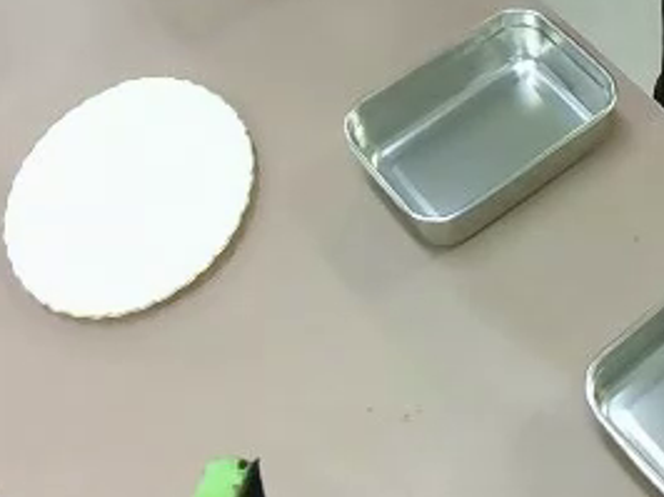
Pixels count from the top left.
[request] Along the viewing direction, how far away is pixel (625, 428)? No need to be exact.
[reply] Around 56 centimeters
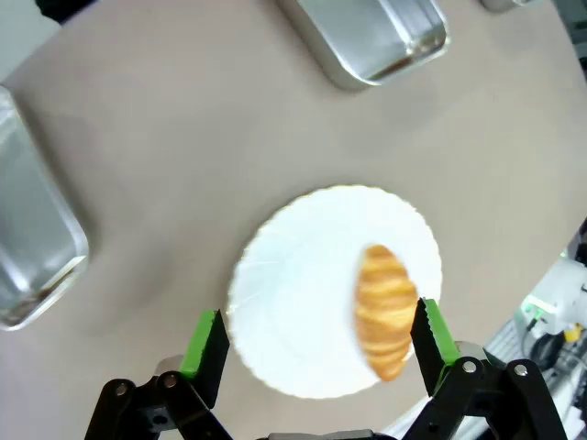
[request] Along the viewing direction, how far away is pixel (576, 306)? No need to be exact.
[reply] Around 47 centimeters
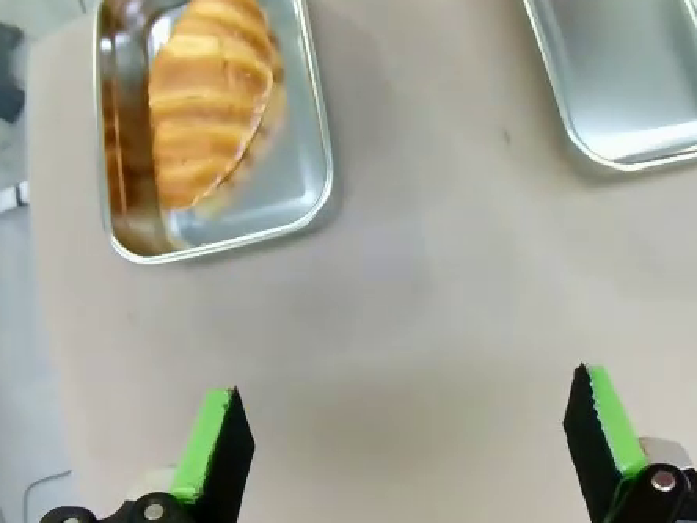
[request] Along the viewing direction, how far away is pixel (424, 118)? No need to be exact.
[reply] Around 31 centimeters
